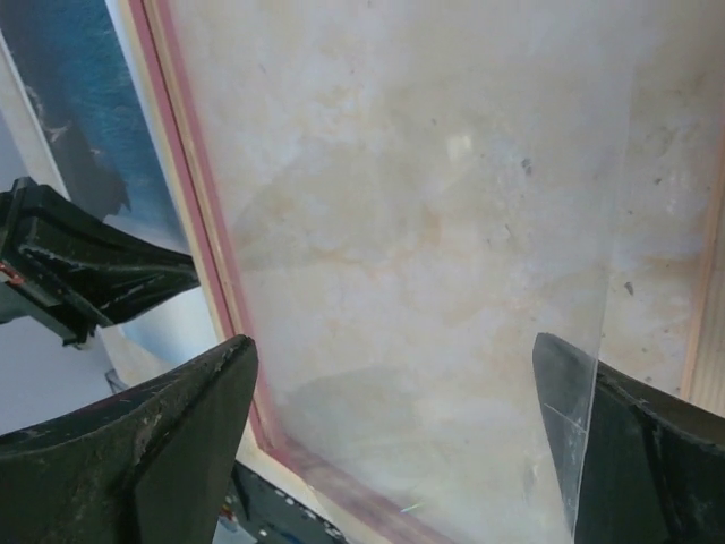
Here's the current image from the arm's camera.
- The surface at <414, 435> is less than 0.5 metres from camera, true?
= yes
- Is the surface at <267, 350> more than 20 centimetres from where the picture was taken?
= yes
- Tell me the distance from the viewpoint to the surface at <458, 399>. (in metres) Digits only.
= 0.250
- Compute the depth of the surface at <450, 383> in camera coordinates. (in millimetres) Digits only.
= 250
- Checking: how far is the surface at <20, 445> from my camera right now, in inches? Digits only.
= 2.8
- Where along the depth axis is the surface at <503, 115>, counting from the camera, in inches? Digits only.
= 6.9
